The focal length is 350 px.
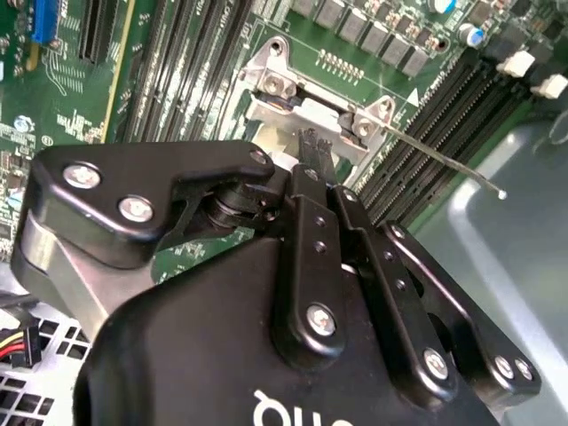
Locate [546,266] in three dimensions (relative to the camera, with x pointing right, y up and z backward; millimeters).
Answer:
(106, -22, -139)

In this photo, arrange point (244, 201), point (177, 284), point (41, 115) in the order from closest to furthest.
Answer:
point (177, 284) < point (244, 201) < point (41, 115)

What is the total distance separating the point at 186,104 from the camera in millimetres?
161

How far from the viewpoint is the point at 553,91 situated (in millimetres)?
142

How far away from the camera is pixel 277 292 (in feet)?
0.252

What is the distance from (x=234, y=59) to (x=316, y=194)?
74 mm

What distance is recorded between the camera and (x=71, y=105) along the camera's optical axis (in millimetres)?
162

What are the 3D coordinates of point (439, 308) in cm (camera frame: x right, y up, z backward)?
(4.9, -3.0, -10.8)

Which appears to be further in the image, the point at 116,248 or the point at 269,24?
the point at 269,24

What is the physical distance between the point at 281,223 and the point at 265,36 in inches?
3.41

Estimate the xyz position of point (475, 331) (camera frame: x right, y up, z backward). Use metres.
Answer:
(0.054, -0.033, -0.097)

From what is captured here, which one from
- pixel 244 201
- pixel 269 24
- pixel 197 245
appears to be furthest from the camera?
pixel 197 245

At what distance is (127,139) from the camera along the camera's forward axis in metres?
0.170

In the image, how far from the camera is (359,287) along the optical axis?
96 mm

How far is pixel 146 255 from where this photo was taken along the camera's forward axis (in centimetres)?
7.5

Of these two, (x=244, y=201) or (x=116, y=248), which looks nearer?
(x=116, y=248)

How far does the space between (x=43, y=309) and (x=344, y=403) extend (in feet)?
0.952

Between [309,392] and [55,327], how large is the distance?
280 millimetres

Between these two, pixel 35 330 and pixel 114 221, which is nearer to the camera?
pixel 114 221

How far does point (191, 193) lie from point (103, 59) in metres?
0.091

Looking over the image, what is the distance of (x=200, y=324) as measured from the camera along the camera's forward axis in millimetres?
62

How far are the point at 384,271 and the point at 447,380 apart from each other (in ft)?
0.098

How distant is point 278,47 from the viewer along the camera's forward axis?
0.149 metres
